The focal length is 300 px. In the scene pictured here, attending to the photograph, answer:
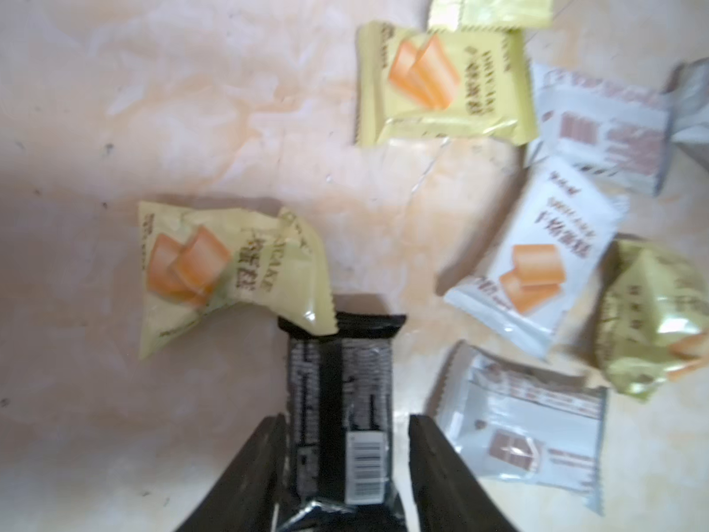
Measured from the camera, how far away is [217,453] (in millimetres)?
122

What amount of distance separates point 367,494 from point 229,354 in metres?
0.073

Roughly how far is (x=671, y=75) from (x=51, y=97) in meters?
0.315

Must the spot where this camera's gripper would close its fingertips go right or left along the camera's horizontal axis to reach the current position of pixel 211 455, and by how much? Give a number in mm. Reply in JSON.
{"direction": "left", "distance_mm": 56}

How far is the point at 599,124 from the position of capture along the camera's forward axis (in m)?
0.148

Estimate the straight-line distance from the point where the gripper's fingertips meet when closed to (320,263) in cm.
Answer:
5.4

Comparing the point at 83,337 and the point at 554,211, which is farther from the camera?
the point at 554,211

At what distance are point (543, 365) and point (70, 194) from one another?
0.734 ft

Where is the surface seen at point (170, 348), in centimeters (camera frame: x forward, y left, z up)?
(12.0, 7.5, -3.1)

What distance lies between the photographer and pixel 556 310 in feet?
0.451

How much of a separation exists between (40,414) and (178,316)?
2.77 inches

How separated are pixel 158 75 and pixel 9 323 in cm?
10.9

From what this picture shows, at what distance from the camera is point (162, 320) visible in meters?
0.101

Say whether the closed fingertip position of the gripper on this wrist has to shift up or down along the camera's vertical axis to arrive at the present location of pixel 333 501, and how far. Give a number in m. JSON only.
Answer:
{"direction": "down", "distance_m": 0.032}

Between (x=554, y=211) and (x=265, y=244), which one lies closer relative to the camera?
(x=265, y=244)

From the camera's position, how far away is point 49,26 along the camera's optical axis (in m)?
0.116

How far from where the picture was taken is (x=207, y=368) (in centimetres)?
12.3

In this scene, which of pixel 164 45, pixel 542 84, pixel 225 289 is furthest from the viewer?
pixel 542 84

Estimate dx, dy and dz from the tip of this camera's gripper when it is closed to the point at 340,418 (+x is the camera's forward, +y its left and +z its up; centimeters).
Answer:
(2.3, 0.3, -0.7)

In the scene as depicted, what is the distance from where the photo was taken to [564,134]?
0.476 feet

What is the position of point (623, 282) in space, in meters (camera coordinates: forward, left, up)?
(0.150, -0.130, -0.007)

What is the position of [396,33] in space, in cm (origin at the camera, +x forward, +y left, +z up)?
(12.7, -1.8, 9.3)

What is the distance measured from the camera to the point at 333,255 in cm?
13.5

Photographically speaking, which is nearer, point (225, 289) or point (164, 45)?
point (225, 289)

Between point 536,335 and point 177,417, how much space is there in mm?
157

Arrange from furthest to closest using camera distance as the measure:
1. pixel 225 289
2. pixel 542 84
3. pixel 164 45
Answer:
pixel 542 84 → pixel 164 45 → pixel 225 289

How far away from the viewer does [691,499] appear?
0.553 feet
